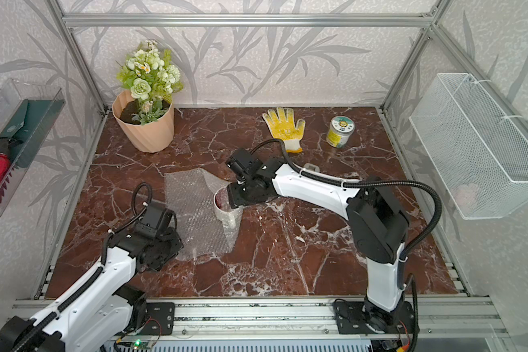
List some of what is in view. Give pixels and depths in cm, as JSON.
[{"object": "dark green trowel", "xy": [28, 124], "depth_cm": 74.6}, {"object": "beige ribbed flower pot", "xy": [155, 137], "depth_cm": 98.3}, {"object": "aluminium cage frame", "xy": [71, 22], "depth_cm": 94.9}, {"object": "green white artificial flowers", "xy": [148, 72], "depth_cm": 91.7}]
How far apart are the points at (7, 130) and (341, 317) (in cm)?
94.9
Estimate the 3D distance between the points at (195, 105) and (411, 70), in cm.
83.9
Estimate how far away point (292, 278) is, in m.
0.816
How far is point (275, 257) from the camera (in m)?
0.851
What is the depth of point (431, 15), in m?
0.943
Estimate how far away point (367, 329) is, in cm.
73.3
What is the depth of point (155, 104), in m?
1.010
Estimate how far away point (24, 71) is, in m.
0.819
